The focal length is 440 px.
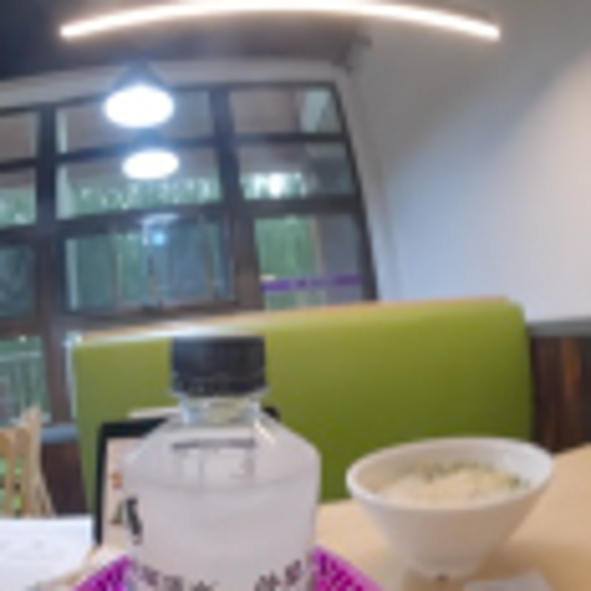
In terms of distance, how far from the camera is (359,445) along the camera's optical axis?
4.047ft

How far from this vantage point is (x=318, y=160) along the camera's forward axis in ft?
10.095

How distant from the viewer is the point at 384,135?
2601mm

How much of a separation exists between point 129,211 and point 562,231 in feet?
8.159

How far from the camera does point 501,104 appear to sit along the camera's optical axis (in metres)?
1.441

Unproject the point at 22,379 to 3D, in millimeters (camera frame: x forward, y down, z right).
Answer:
(2473, 498, -1764)

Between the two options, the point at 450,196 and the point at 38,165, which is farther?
the point at 38,165

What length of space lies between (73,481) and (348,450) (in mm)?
2030

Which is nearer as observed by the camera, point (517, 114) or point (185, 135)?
point (517, 114)

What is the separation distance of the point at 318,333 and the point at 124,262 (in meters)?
1.902

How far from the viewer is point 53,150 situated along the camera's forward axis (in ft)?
8.687

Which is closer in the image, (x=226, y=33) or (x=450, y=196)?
(x=450, y=196)

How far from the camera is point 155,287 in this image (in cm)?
276.6

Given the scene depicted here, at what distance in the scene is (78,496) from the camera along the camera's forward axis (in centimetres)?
234.8

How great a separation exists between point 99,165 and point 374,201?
184.2 centimetres

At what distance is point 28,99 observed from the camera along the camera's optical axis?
2577 mm

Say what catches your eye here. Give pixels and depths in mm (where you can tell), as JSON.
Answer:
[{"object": "white bowl", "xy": [450, 486]}, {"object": "water bottle", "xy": [216, 573]}, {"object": "long ceiling light strip", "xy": [282, 7]}, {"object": "green booth seat", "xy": [364, 359], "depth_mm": 1275}]

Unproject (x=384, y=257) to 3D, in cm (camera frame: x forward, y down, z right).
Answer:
(284.4, -25.9, 57.9)
